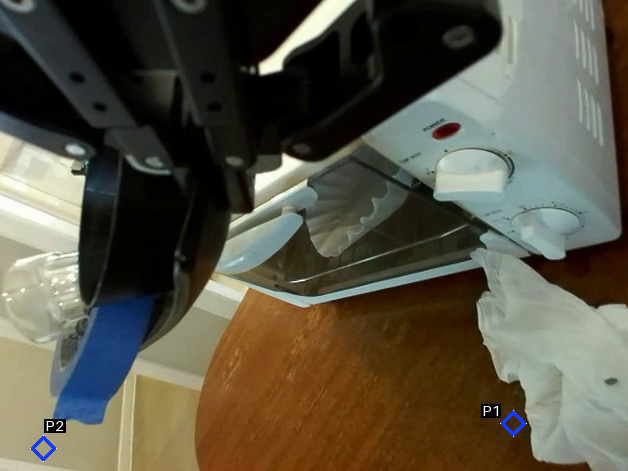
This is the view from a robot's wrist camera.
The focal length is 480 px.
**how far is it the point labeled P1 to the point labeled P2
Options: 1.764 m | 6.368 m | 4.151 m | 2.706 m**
2.706 m

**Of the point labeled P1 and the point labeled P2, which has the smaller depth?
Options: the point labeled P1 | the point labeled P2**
the point labeled P1

